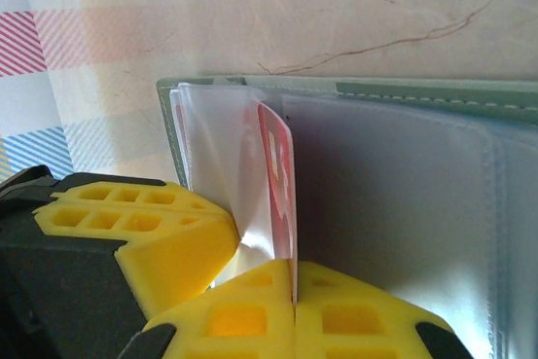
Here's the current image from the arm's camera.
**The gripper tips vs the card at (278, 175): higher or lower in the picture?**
lower

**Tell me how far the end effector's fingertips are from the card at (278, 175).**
1.1 inches

